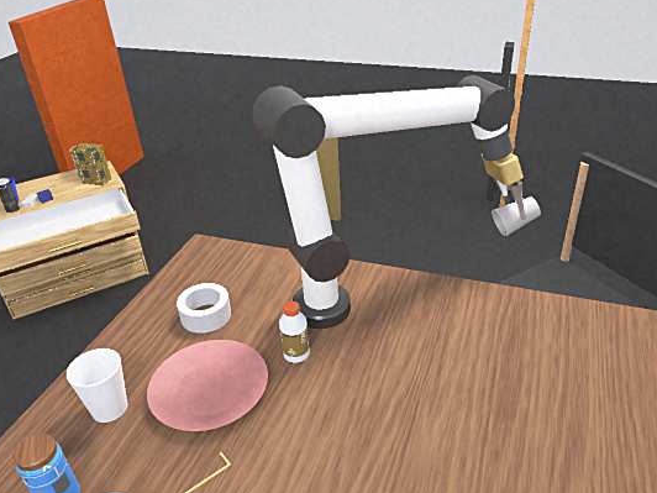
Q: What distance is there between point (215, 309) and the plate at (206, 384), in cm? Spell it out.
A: Seventeen centimetres.
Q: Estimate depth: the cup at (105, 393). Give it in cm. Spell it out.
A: One hundred two centimetres.
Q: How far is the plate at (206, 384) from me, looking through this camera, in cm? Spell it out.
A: One hundred twelve centimetres.
